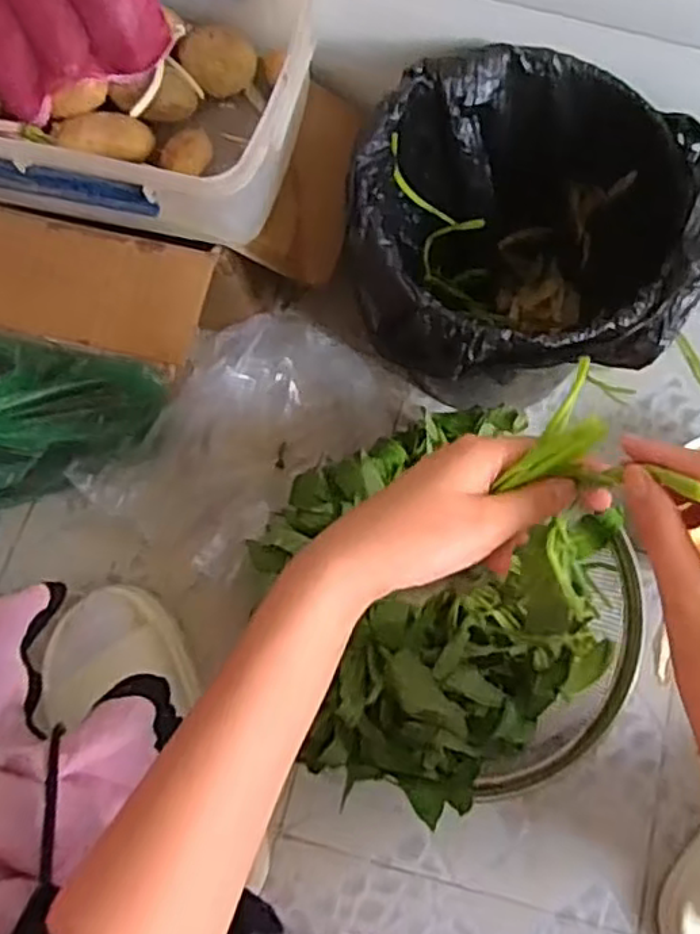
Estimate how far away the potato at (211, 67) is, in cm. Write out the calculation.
Opposite edges: (174, 56), (258, 56)
True size ≈ 6.7 cm
Size in pixels = 258 - 174 = 84 px
Focal length ≈ 780 px
Depth = focal length * true size / size in pixels = 780 * 6.7 / 84 = 62.2 cm
